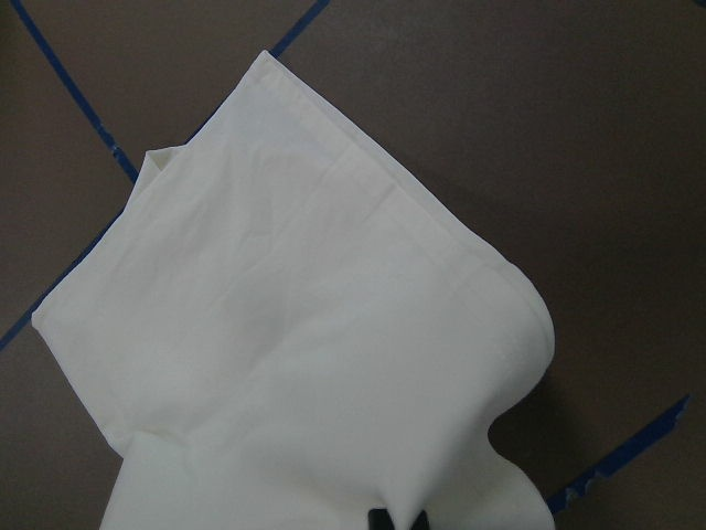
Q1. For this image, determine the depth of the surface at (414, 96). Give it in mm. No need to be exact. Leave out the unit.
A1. 387

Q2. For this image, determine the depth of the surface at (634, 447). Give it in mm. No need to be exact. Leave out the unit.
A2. 307

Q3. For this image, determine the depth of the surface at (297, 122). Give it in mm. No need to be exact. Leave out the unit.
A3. 411

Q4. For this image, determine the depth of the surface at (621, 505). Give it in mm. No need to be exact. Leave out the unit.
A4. 305

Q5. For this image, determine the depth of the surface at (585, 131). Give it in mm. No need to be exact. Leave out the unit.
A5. 341

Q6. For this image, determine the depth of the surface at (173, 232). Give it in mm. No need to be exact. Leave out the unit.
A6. 433

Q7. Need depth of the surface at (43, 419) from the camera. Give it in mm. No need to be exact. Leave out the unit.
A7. 468

